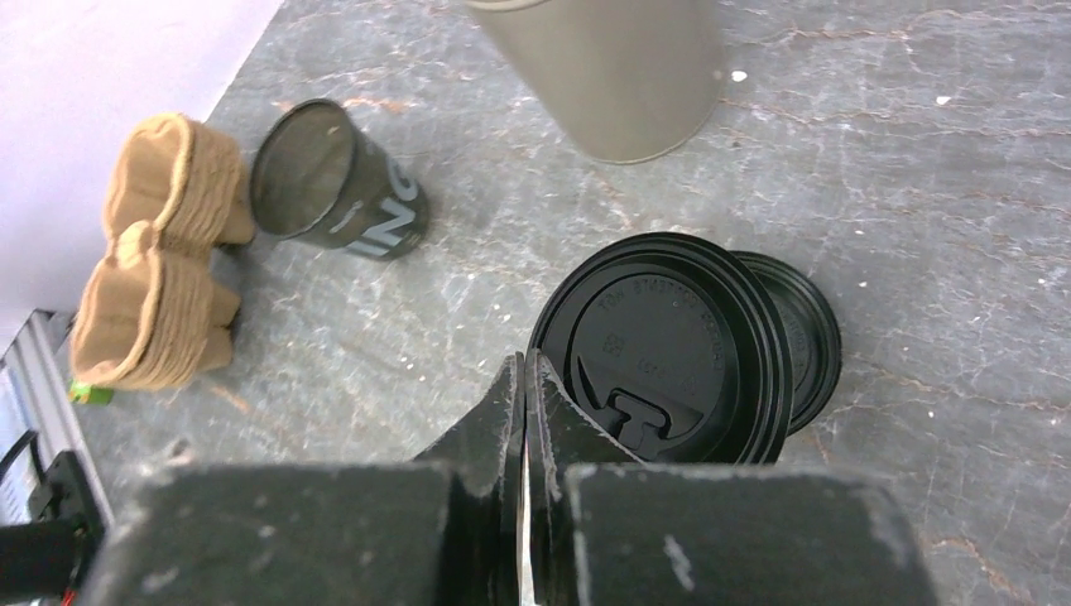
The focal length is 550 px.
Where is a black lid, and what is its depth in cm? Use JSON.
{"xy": [659, 337], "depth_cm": 16.1}
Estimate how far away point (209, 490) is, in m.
0.033
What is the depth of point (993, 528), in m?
0.215
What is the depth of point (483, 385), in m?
0.336
